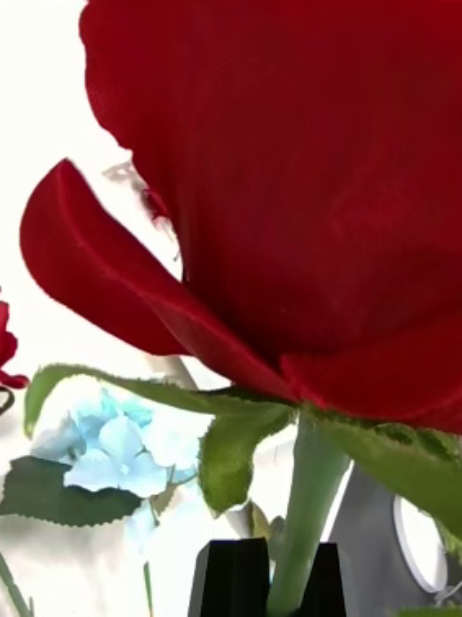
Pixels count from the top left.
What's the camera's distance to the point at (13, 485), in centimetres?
41.1

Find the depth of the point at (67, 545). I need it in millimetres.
462

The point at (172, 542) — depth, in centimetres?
54.9

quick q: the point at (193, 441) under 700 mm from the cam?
Yep

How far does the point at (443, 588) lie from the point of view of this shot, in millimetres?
2802

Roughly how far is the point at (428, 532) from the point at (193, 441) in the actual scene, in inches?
109.5

